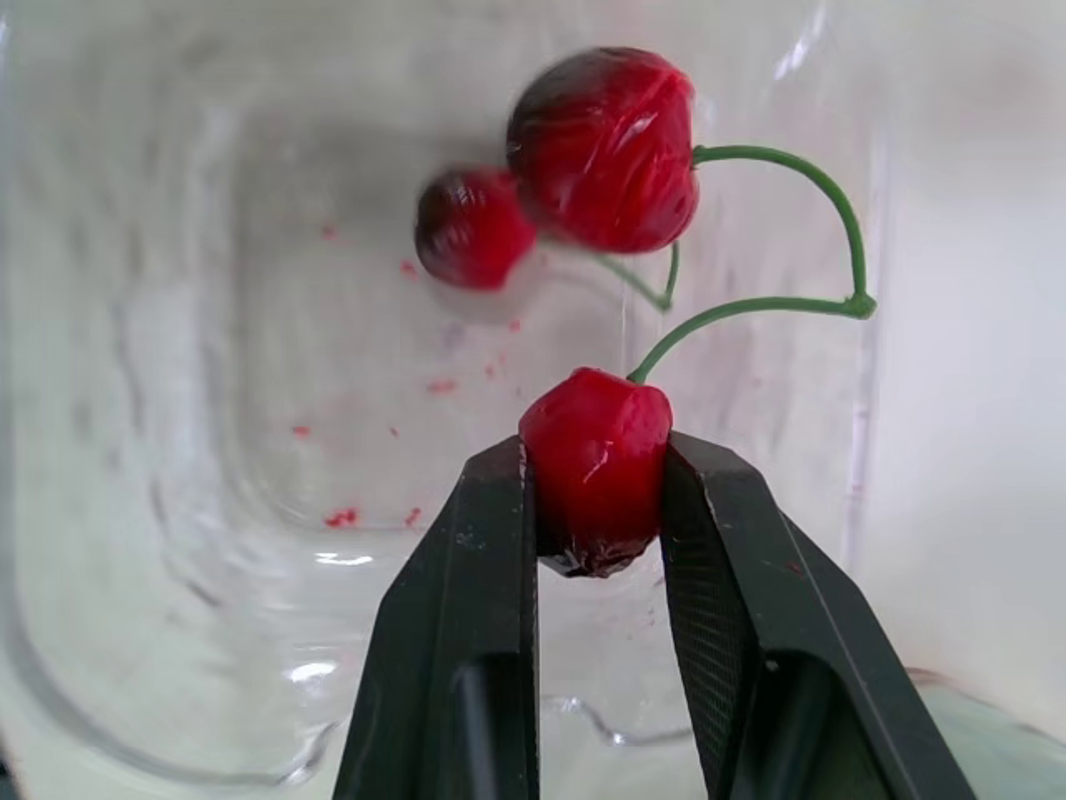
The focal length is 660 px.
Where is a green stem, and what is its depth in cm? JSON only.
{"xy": [660, 300], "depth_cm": 18.2}
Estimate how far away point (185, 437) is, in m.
0.16
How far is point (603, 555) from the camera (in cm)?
8.8
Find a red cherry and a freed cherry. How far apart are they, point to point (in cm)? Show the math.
Red cherry: pixel (597, 432), depth ~ 8.3 cm
Freed cherry: pixel (602, 125), depth ~ 8.8 cm
Difference across the image ~ 4.1 cm
Depth difference = 8.8 - 8.3 = 0.5 cm
Total distance = sqrt(difference across the image**2 + depth difference**2) = sqrt(4.1**2 + 0.5**2) = 4.1 cm
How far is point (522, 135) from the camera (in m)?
0.10
